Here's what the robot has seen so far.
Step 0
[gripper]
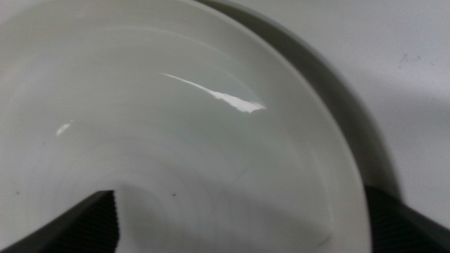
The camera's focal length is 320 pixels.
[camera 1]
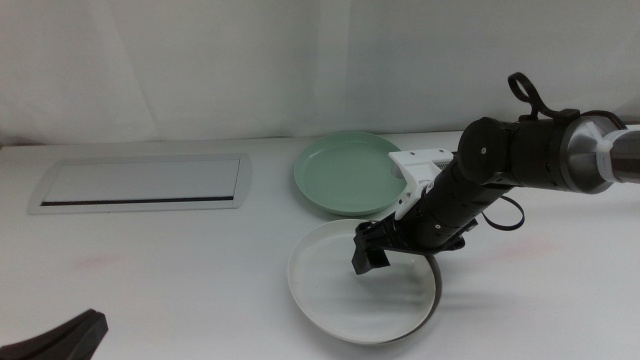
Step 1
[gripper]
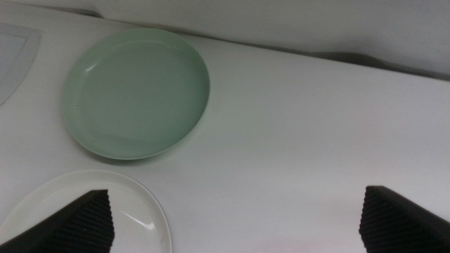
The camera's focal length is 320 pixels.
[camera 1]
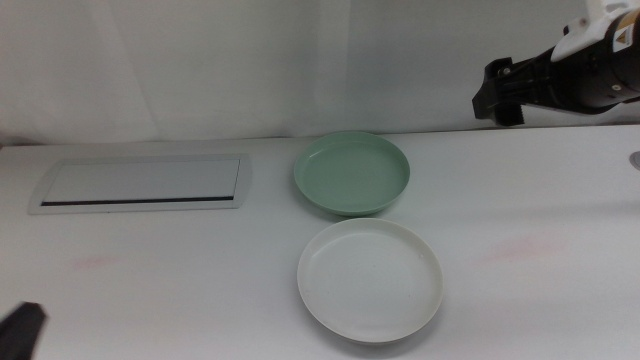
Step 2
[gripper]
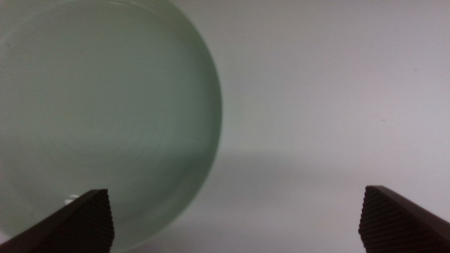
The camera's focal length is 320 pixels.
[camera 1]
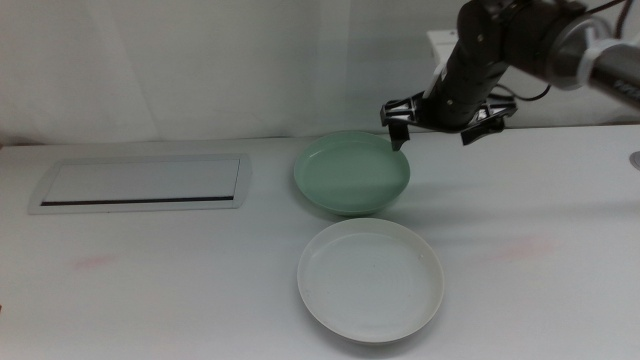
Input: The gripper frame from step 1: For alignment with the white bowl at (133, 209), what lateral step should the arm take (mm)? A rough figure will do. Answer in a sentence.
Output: The lateral offset of the white bowl at (133, 209) from the gripper fingertips is 112 mm to the left.
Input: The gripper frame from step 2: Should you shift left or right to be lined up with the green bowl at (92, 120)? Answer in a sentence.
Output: With respect to the fingers, the green bowl at (92, 120) is located on the left.
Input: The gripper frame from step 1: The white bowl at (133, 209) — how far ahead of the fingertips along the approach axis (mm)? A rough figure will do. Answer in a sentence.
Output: The approach-axis offset between the TCP and the white bowl at (133, 209) is 216 mm.
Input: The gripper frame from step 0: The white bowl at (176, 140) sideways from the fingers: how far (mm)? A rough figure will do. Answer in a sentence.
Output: The lateral offset of the white bowl at (176, 140) from the gripper fingertips is 26 mm to the left.
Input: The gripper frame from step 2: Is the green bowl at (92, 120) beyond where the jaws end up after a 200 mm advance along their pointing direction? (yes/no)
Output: no
